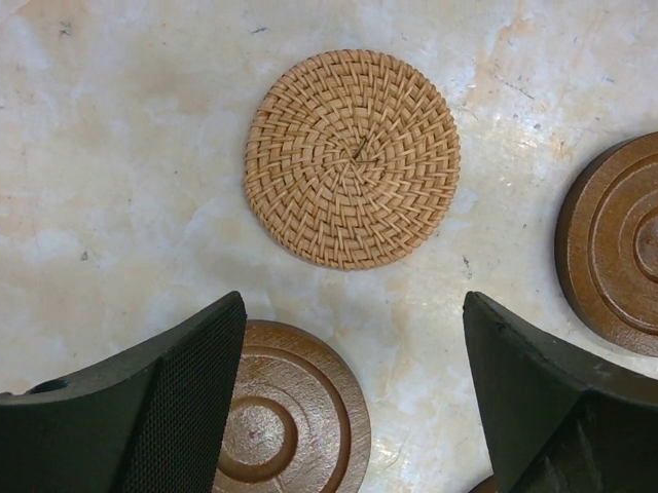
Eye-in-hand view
Relative to the camera, the spot at (631, 102) sits at a depth of twenty-one centimetres.
The segment joining the spot at (131, 44) and the spot at (11, 107) has a length of six centimetres.
The camera is separated from the spot at (534, 176) by twenty-one centimetres.
A straight line from the spot at (534, 176) to the spot at (85, 138) would be twenty-one centimetres long.
The distance between the lens and the spot at (62, 332) is twenty-one centimetres.
